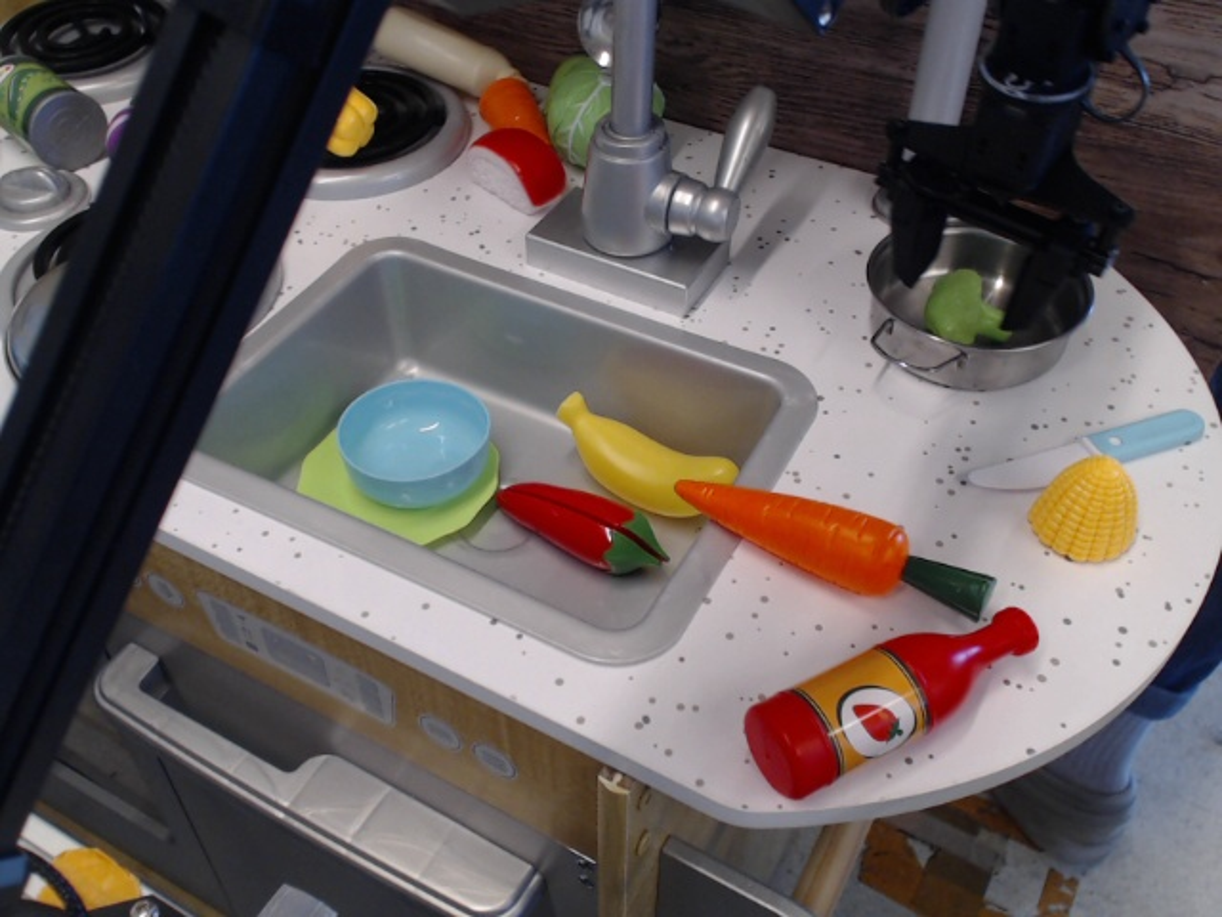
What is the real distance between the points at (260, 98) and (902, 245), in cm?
38.3
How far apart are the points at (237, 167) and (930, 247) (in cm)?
40.7
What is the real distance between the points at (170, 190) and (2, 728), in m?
0.088
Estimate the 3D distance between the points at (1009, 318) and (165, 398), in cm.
39.5
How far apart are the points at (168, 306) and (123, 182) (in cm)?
1.9
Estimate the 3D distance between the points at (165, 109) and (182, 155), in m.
0.008
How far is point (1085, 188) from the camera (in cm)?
45.2
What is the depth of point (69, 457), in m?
0.166
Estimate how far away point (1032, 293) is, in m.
0.472
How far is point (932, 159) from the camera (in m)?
0.481
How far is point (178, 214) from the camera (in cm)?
16.0
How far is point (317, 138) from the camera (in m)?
0.172
